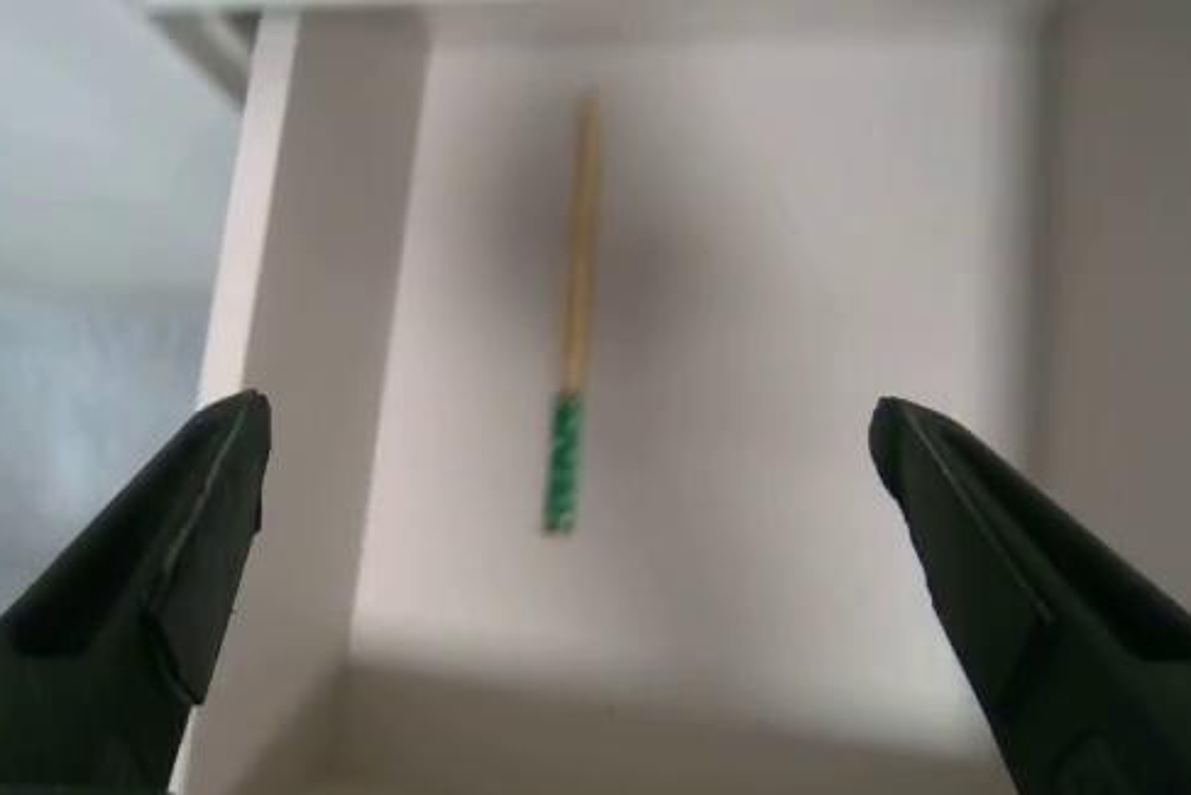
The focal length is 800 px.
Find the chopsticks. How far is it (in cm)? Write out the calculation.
Location: (573, 319)
Edges: (557, 535), (594, 103)
Apparent span = sqrt((594 - 557)**2 + (535 - 103)**2) = 434 px
True span ~ 22.1 cm
Distance = focal length * true span / apparent span = 800 * 22.1 / 434 = 40.7 cm
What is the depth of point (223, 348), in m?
0.302
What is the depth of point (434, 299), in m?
0.432
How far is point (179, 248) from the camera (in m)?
0.519
